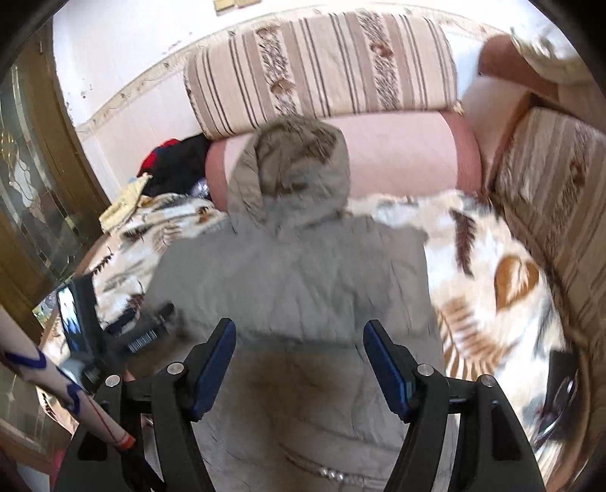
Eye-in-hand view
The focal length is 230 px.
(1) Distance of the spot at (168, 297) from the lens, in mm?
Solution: 351 millimeters.
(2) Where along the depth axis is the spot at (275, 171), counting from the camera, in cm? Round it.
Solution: 51 centimeters.
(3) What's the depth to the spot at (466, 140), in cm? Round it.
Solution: 45 centimeters.
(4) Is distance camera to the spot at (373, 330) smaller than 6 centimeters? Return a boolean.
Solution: False
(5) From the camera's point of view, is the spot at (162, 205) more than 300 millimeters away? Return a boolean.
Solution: True
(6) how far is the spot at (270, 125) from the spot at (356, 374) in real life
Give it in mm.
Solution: 499 millimeters.
